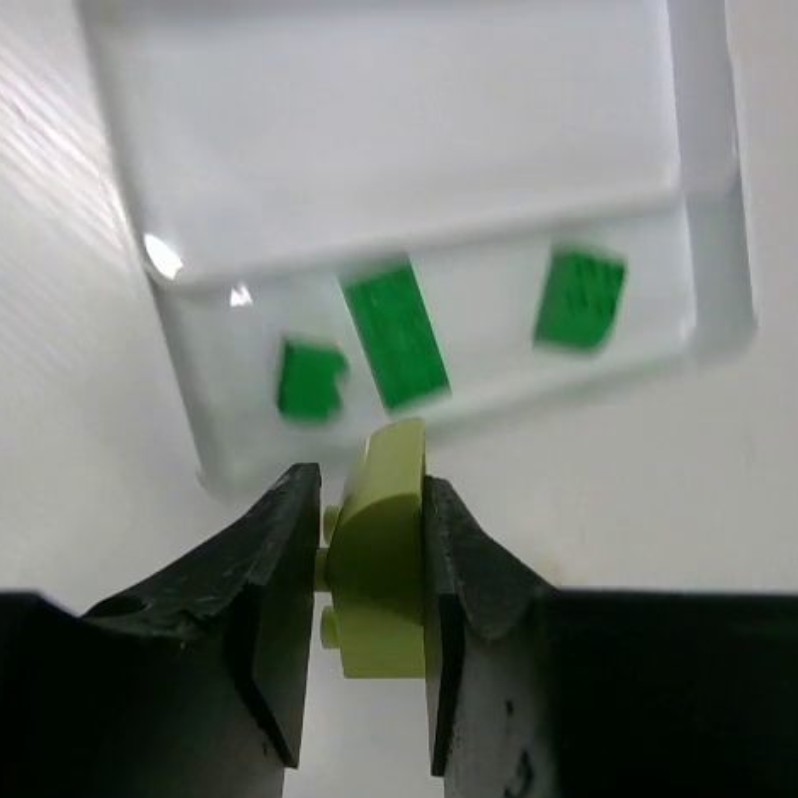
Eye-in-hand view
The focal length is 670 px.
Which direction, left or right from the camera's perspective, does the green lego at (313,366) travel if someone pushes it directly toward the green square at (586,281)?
right

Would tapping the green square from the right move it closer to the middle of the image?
yes

